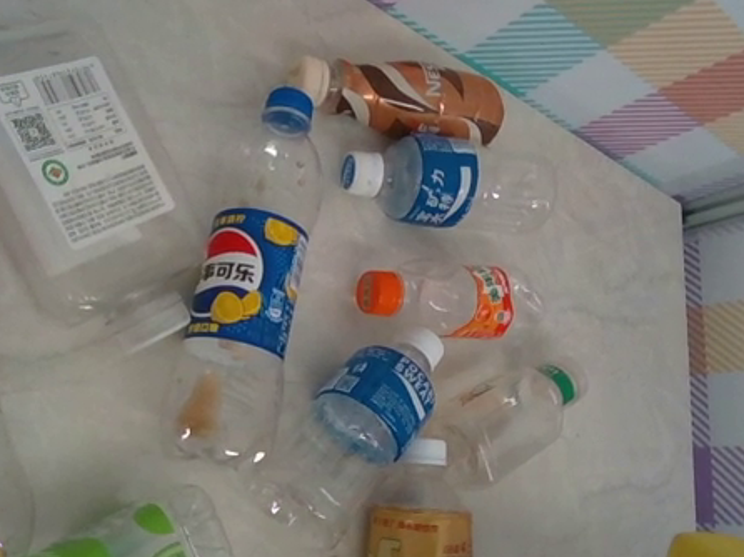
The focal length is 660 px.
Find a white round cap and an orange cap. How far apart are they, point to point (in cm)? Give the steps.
White round cap: at (364, 169), depth ≈ 44.9 cm
Orange cap: at (379, 291), depth ≈ 42.8 cm
Difference in the image plane ≈ 8.5 cm
Depth difference = 44.9 - 42.8 = 2.1 cm
Total distance = sqrt(difference in the image plane^2 + depth difference^2) = sqrt(8.5^2 + 2.1^2) = 8.8 cm
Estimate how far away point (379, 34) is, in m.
0.524
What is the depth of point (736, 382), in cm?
76.2
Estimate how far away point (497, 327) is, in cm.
47.2
